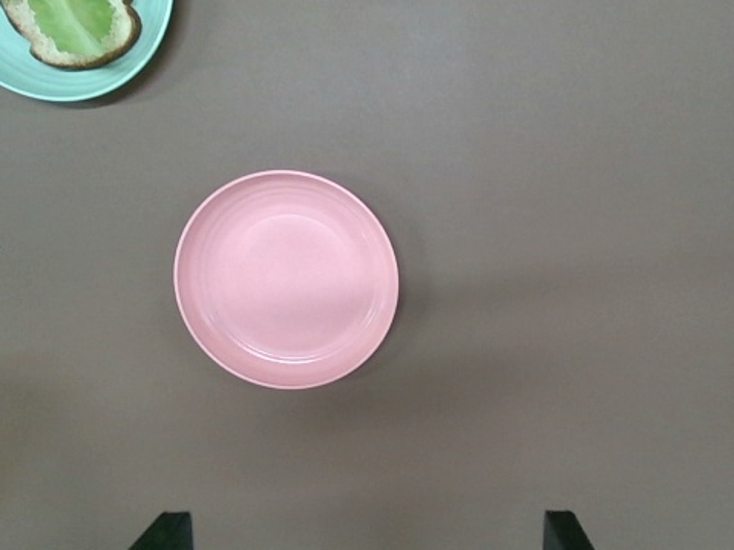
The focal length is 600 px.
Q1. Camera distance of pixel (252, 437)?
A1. 23.0 inches

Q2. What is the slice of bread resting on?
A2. a teal plate

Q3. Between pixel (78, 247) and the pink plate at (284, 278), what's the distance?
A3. 7.4 inches

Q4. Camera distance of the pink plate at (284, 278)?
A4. 21.6 inches

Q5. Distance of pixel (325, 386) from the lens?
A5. 22.5 inches

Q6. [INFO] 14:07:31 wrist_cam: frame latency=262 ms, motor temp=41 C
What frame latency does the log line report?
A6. 262 ms

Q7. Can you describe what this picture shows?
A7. An empty pink plate sits on a plain grey-brown surface, with part of a teal plate holding bread and a green leaf in the top left corner and two dark gripper tips at the bottom edge.

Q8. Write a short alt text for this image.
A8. Overhead view of a pink plate and part of a teal plate with bread and a green leaf on it.

